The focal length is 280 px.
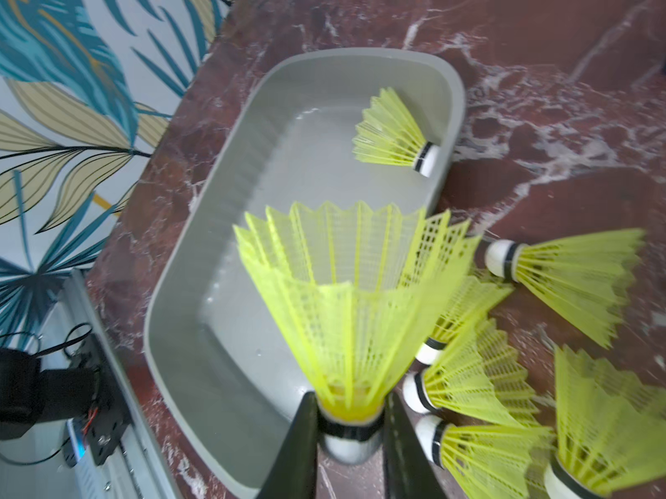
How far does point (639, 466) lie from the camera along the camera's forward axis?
123 millimetres

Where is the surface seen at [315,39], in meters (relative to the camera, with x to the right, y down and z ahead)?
(-0.025, -0.287, 0.409)

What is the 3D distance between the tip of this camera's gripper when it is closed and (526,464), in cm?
10.6

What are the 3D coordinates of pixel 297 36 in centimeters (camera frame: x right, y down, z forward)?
(-5.4, -30.8, 43.5)

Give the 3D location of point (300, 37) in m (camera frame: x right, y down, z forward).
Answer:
(-0.049, -0.302, 0.429)

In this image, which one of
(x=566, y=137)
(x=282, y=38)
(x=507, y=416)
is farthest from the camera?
(x=282, y=38)

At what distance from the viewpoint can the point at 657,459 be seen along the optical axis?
11.9 cm

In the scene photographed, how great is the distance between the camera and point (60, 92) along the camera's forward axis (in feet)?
1.705

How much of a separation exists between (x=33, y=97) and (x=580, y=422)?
799mm

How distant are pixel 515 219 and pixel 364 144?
13.7cm

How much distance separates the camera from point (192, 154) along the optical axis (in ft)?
1.649

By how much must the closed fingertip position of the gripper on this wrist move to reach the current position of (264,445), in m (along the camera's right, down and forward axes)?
(-0.065, 0.110, 0.155)

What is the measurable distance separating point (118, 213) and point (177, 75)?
0.316 metres

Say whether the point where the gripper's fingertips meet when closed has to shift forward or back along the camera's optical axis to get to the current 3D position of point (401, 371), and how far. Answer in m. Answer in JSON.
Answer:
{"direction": "back", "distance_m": 0.034}

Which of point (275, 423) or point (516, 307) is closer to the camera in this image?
point (516, 307)

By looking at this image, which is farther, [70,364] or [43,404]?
[70,364]

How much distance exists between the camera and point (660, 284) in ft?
0.529

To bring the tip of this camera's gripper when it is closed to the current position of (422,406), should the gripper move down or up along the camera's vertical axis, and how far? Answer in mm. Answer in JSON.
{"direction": "down", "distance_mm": 52}

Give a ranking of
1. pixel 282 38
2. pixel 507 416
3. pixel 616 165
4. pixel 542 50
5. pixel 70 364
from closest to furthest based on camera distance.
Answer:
pixel 507 416, pixel 616 165, pixel 542 50, pixel 282 38, pixel 70 364

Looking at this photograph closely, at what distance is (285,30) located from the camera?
45.5cm

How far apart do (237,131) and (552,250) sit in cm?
32.7

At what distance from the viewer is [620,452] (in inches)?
4.87

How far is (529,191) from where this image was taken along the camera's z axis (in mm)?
212

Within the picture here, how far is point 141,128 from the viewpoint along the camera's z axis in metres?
0.622

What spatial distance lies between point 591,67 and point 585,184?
9.5cm

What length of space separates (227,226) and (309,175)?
0.123 meters

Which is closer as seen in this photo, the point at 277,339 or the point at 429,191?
the point at 429,191
